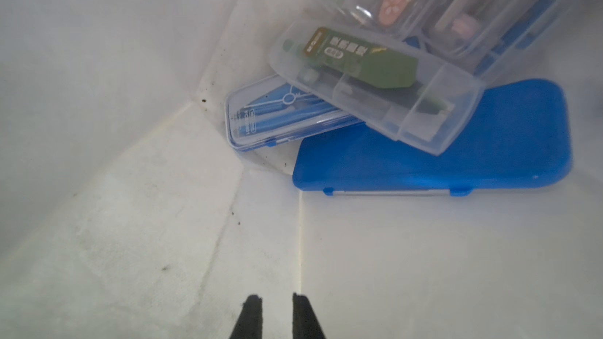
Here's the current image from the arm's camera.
Give the true size of the green label at pixel (386, 68) along its longest axis. Answer in a sentence.

Lengthwise, the green label at pixel (386, 68) comes in at around 7.4 cm.

Would you mind estimating how wide the green label at pixel (386, 68) is? Answer in a sentence.

The span of the green label at pixel (386, 68) from edge to edge is 2.1 cm.

Measure the blue case at pixel (510, 151) to the green label at pixel (386, 68), straight line. Answer in a sentence.

Taking depth into account, the blue case at pixel (510, 151) and the green label at pixel (386, 68) are 7.2 cm apart.

How far into the scene is the green label at pixel (386, 68), counting from the camera? Answer in a sentence.

From the look of it, the green label at pixel (386, 68) is 14.1 cm from the camera.

